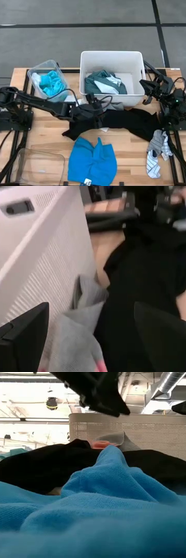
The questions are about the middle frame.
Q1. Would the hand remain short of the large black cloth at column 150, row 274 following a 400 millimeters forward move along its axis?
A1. no

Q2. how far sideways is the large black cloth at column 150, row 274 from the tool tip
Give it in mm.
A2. About 113 millimeters right.

